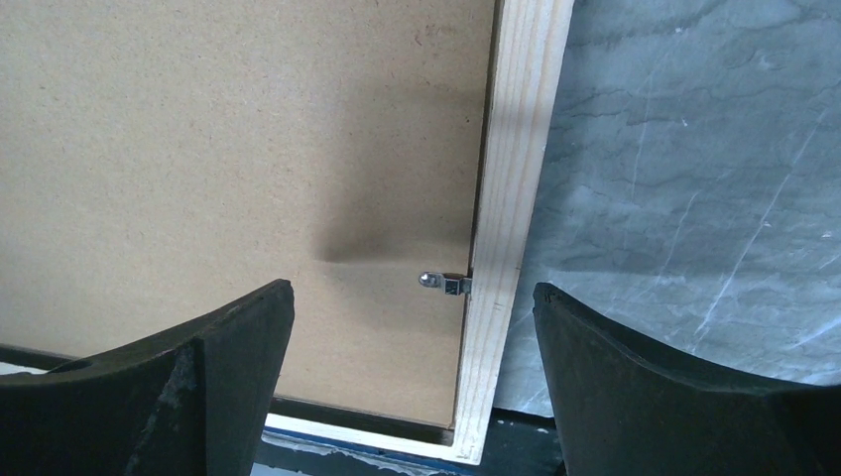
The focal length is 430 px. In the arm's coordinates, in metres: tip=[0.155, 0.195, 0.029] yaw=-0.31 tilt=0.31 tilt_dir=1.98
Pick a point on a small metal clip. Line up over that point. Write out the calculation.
Small metal clip: at (450, 282)
Where the gripper would land: (426, 247)
Gap right in the picture ≈ 0.011 m
Gap up in the picture ≈ -0.013 m
Picture right, in the arm's axes = (cos(yaw), sin(yaw)) = (cos(-0.31), sin(-0.31)) = (0.952, -0.305)
Picture up, in the arm's axes = (-sin(yaw), cos(yaw)) = (0.305, 0.952)
Move = gap right × picture right + gap up × picture up = 0.011 × (0.952, -0.305) + (-0.013) × (0.305, 0.952) = (0.007, -0.016) m
Goal = tip + move = (0.155, 0.195) + (0.007, -0.016) = (0.162, 0.179) m
Distance to move = √(0.007² + (-0.016)²) = 0.017 m
Lined up to begin with (within 0.02 m)? 0.017 < 0.02, so yes
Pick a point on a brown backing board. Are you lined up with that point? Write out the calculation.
Brown backing board: at (240, 139)
Where the gripper would land: (426, 247)
Gap right in the picture ≈ -0.069 m
Gap up in the picture ≈ 0.039 m
Picture right, in the arm's axes = (cos(yaw), sin(yaw)) = (cos(-0.31), sin(-0.31)) = (0.952, -0.305)
Picture up, in the arm's axes = (-sin(yaw), cos(yaw)) = (0.305, 0.952)
Move = gap right × picture right + gap up × picture up = -0.069 × (0.952, -0.305) + 0.039 × (0.305, 0.952) = (-0.054, 0.058) m
Goal = tip + move = (0.155, 0.195) + (-0.054, 0.058) = (0.101, 0.253) m
Distance to move = √((-0.054)² + 0.058²) = 0.079 m
Lined up (within 0.02 m)? 0.079 ≥ 0.02, so no
